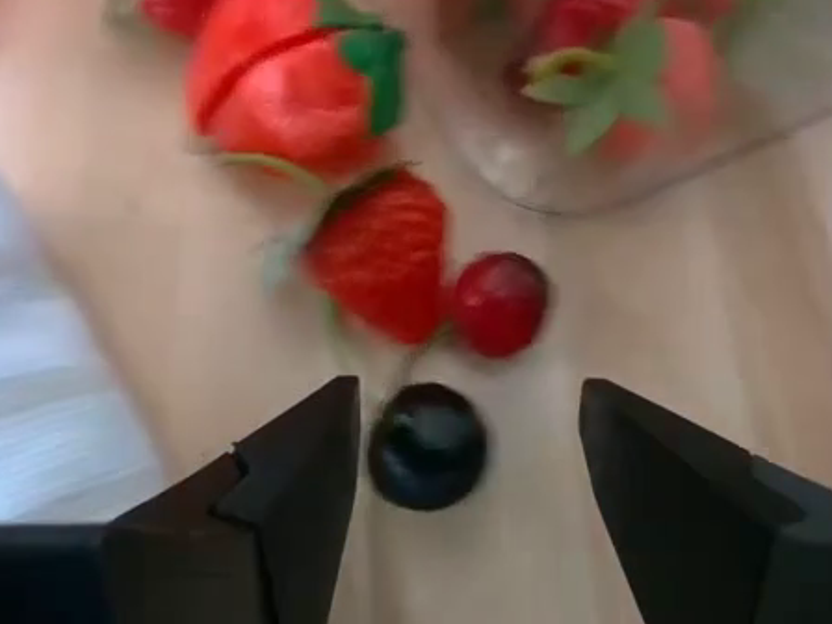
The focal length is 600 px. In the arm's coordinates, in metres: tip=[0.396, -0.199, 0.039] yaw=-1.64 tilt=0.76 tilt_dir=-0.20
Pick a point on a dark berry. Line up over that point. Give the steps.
Dark berry: at (426, 444)
Going straight down, the gripper lands at: (465, 411)
Gap right in the image ≈ -0.008 m
Gap up in the image ≈ -0.006 m
Image right, in the arm's axes = (cos(yaw), sin(yaw)) = (cos(-1.64), sin(-1.64)) = (-0.069, -0.998)
Image up, in the arm's axes = (-sin(yaw), cos(yaw)) = (0.998, -0.069)
Move = gap right · image right + gap up · image up = -0.008 · (-0.069, -0.998) + (-0.006) · (0.998, -0.069) = (-0.005, 0.008) m
Goal = tip + move = (0.396, -0.199) + (-0.005, 0.008) = (0.391, -0.191) m
Distance to move = √((-0.005)² + 0.008²) = 0.009 m
Lined up before the move (within 0.02 m)? 0.009 < 0.02, so yes
